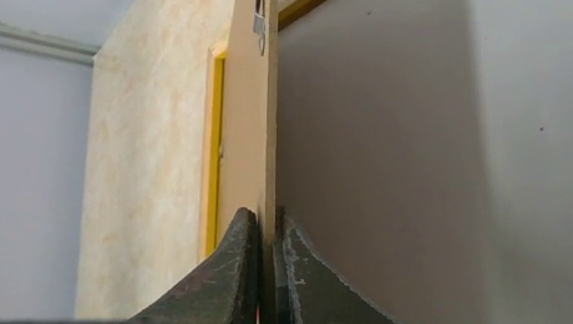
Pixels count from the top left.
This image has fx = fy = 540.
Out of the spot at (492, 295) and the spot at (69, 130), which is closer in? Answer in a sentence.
For the spot at (492, 295) versus the spot at (69, 130), closer to the camera is the spot at (492, 295).
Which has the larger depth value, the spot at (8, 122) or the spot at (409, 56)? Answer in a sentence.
Of the spot at (8, 122) and the spot at (409, 56), the one with the larger depth is the spot at (8, 122).
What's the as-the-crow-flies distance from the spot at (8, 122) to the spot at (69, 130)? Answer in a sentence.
The spot at (8, 122) and the spot at (69, 130) sit about 9.4 centimetres from each other.
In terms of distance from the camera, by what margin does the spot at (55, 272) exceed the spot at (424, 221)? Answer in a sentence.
Relative to the camera, the spot at (55, 272) is deeper than the spot at (424, 221) by 58.3 centimetres.
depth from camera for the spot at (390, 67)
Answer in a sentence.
The spot at (390, 67) lies at roughly 29.1 centimetres from the camera.
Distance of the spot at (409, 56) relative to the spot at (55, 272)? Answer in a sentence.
A string stretched from the spot at (55, 272) to the spot at (409, 56) would measure 74.0 centimetres.
